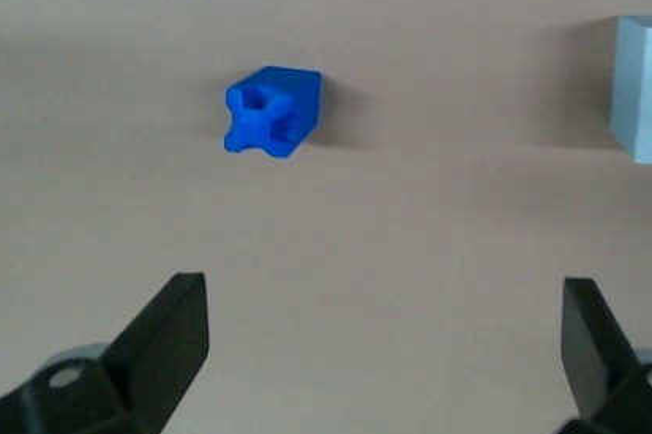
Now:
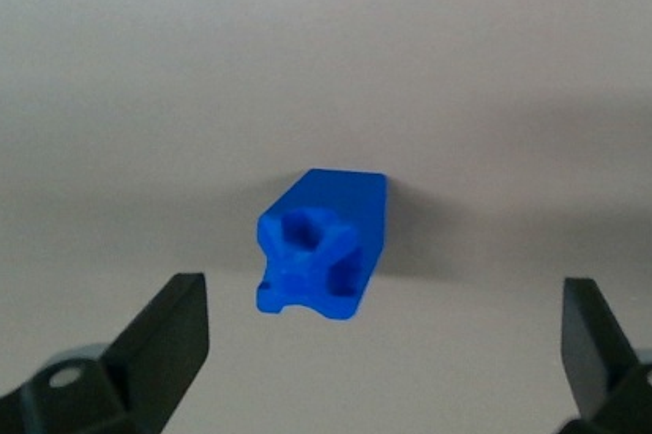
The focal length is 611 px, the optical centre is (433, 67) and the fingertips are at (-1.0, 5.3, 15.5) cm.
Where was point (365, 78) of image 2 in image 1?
[308, 2]
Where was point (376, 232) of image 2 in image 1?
[311, 111]
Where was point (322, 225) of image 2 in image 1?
[269, 94]
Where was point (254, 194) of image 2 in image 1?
[223, 82]
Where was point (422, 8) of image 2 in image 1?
out of view
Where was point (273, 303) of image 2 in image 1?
[235, 145]
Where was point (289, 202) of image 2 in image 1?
[248, 83]
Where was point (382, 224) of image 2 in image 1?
[317, 107]
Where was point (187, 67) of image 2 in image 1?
out of view
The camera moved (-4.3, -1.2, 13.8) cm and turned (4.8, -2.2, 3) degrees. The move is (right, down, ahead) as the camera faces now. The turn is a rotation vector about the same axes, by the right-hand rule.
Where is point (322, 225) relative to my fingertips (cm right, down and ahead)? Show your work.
In image 1: (269, 94)
Lens distortion: small
Without the rotation = (269, 94) rotated by (-4.8, 2.2, -3) degrees = (296, 153)
Parallax in y = 153 - 225 = -72 px
Pixels from centre = 153 - 67 = 86 px
Depth = (focal length * move down - pixels from centre * move ahead) / parallax = (611 * (-1.2) - 86 * 13.8) / (-72) = (-733.2 - 1186.8) / (-72) = -1920 / (-72) = 26.7 cm
Right of the camera = (x - centre x) * depth / focal length = (322 - 433) * 26.7 / 611 = -4.9 cm
Down from the camera = (y - centre y) * depth / focal length = (225 - 67) * 26.7 / 611 = 6.9 cm
Offset = (right, down, depth) - fingertips = (-4.9, 6.9, 26.7) - (-1.0, 5.3, 15.5) = (-3.9, 1.6, 11.2) cm
If I closed now, would that point be between the fingertips? no
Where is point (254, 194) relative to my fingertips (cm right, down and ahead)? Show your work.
In image 1: (223, 82)
Lens distortion: small
Without the rotation = (223, 82) rotated by (-4.8, 2.2, -3) degrees = (250, 143)
Parallax in y = 143 - 194 = -51 px
Pixels from centre = 143 - 67 = 76 px
Depth = (focal length * move down - pixels from centre * move ahead) / parallax = (611 * (-1.2) - 76 * 13.8) / (-51) = (-733.2 - 1048.8) / (-51) = -1782 / (-51) = 34.9 cm
Right of the camera = (x - centre x) * depth / focal length = (254 - 433) * 34.9 / 611 = -10.2 cm
Down from the camera = (y - centre y) * depth / focal length = (194 - 67) * 34.9 / 611 = 7.3 cm
Offset = (right, down, depth) - fingertips = (-10.2, 7.3, 34.9) - (-1.0, 5.3, 15.5) = (-9.2, 2.0, 19.4) cm
If I closed now, would that point be between the fingertips? no
